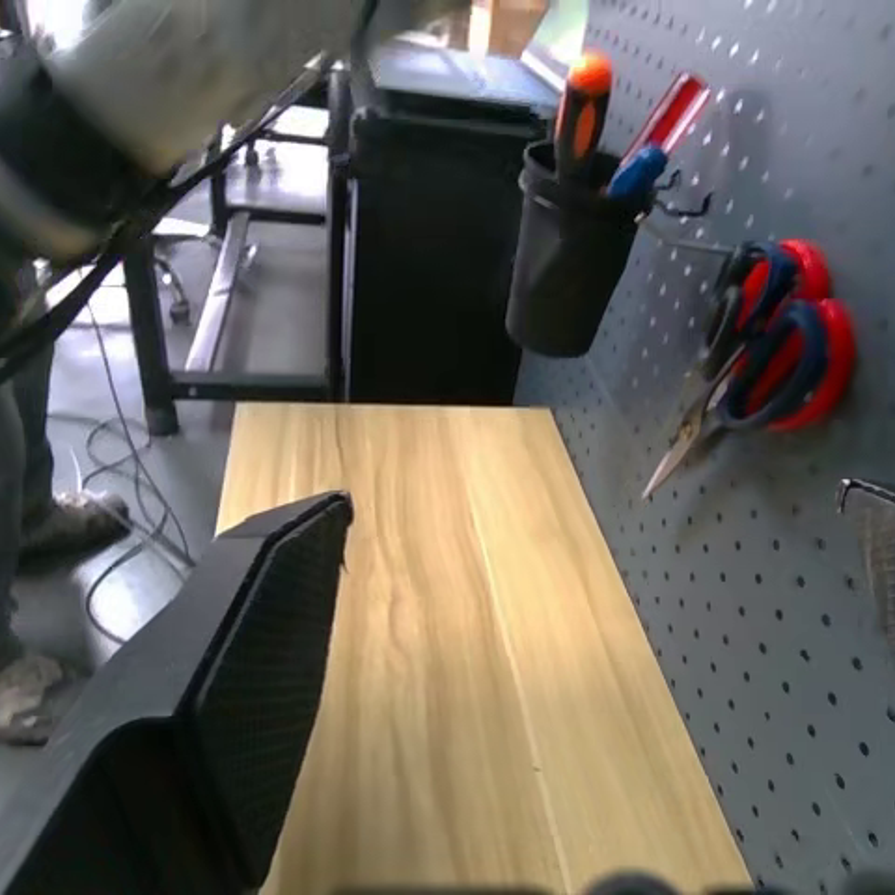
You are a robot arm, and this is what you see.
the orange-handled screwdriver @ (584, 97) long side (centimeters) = 6.1
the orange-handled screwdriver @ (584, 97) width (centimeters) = 2.4
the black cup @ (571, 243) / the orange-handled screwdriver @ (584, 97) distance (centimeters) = 8.1
